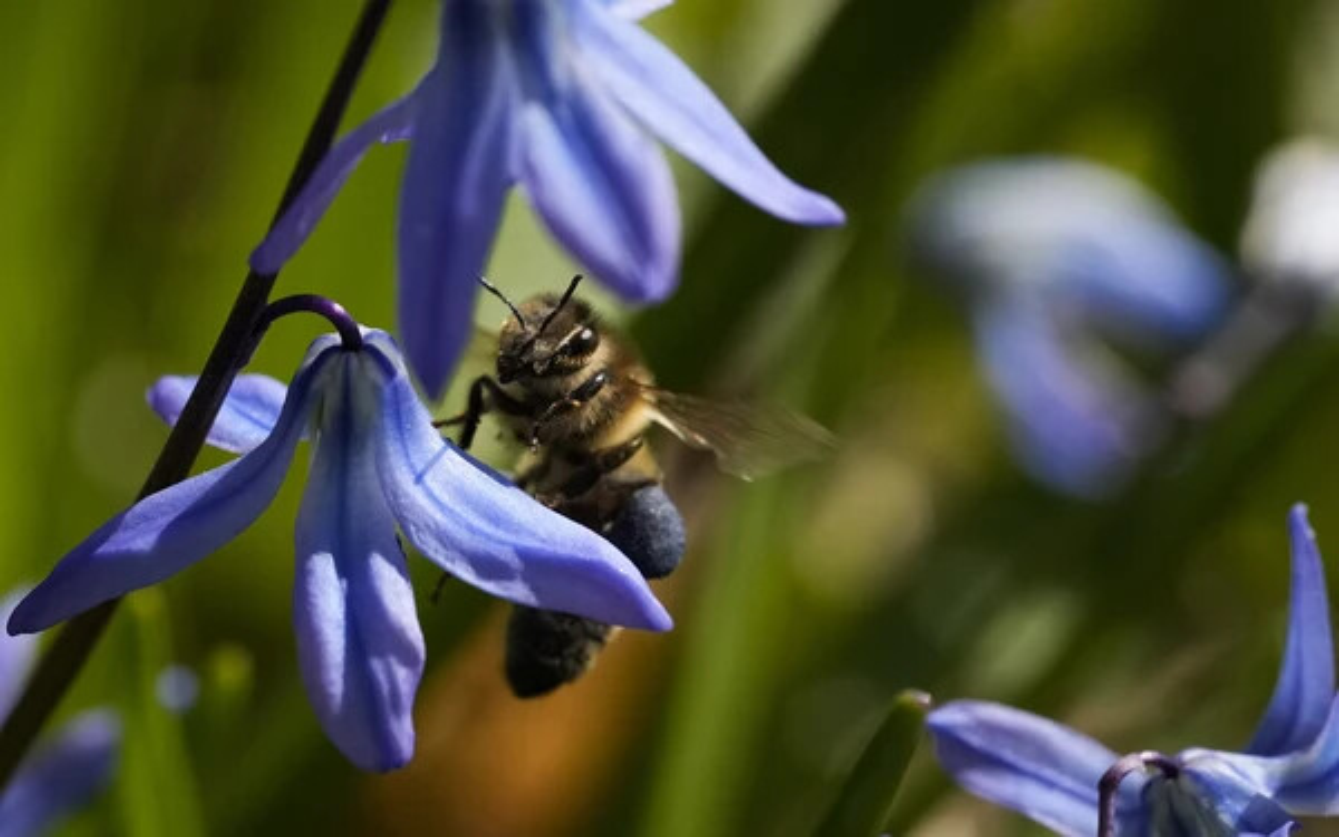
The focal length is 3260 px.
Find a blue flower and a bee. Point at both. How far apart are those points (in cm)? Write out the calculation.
Blue flower: pixel (353, 536), depth ≈ 9.5 cm
Bee: pixel (605, 458), depth ≈ 10.7 cm
Gap in the image plane ≈ 0.7 cm
Depth gap = 10.7 - 9.5 = 1.2 cm
Distance = √(gap in the image plane² + depth gap²) = √(0.7² + 1.2²) = 1.4 cm
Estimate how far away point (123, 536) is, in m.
0.092
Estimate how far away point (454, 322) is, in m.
0.084
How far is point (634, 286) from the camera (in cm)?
8.4
